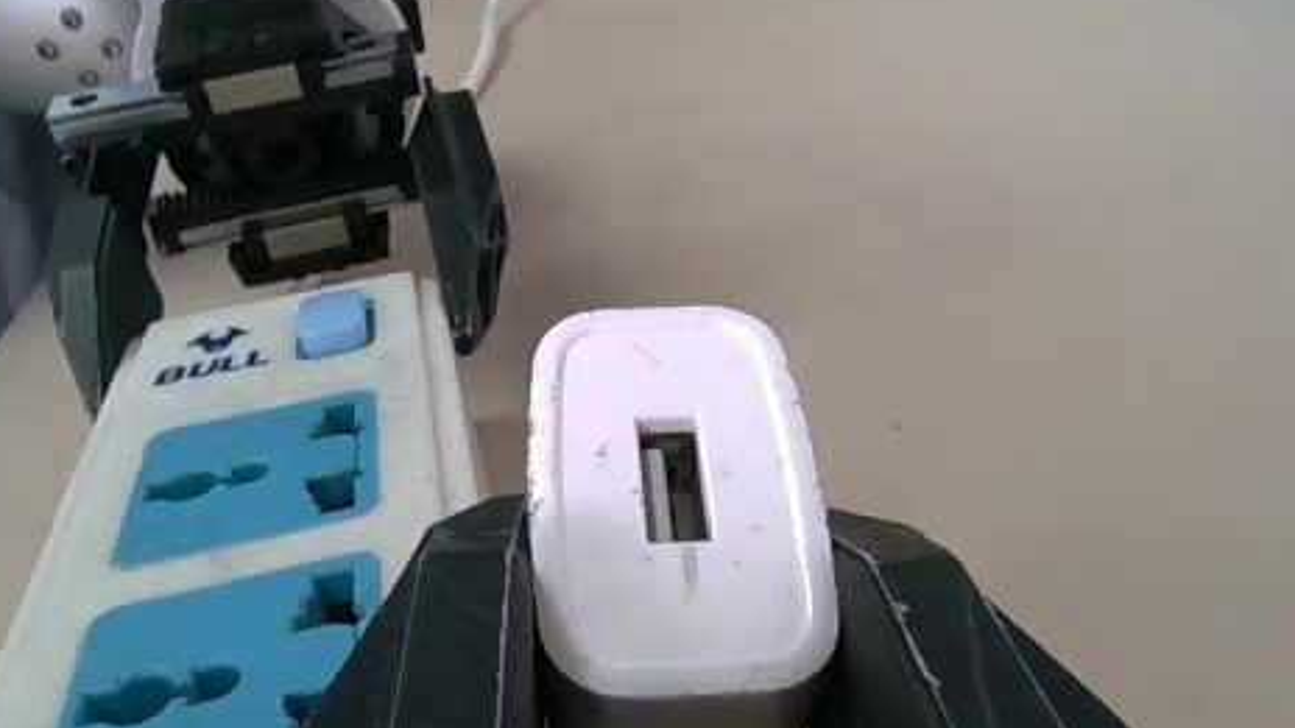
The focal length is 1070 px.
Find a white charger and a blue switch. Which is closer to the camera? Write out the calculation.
White charger: pixel (685, 587), depth ≈ 8.0 cm
Blue switch: pixel (339, 316), depth ≈ 16.4 cm
Comparison: 8.0 < 16.4
Answer: white charger
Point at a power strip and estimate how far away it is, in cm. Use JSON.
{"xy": [269, 467], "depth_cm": 13.8}
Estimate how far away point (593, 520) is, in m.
0.085
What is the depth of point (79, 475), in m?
0.140
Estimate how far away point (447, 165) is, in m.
0.200
